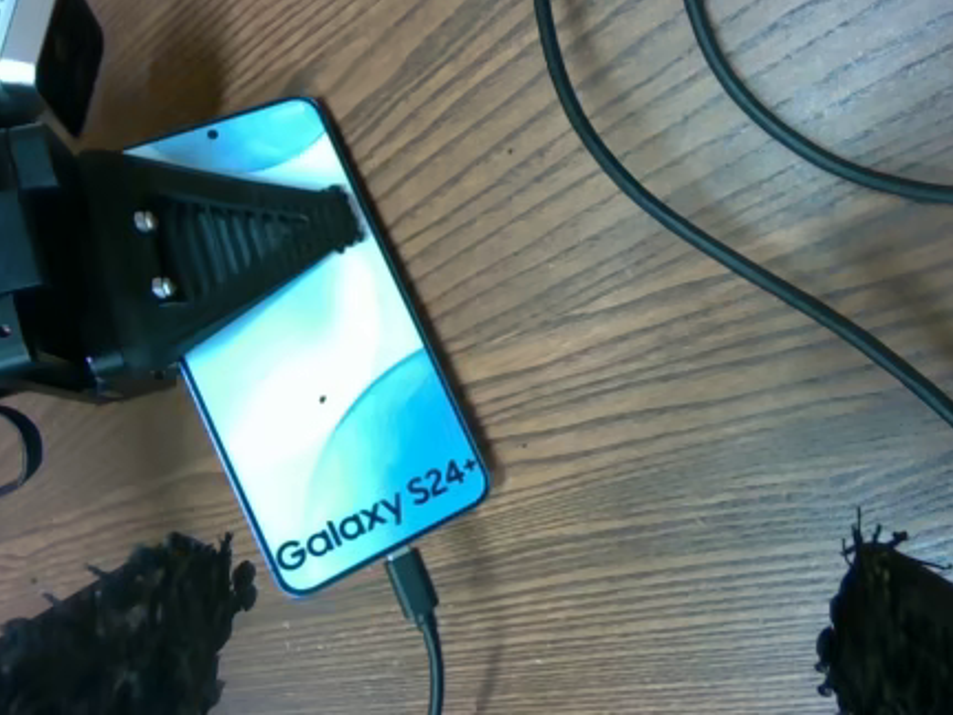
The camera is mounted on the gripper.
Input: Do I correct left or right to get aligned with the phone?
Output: left
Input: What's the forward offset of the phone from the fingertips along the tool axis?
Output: about 0.141 meters
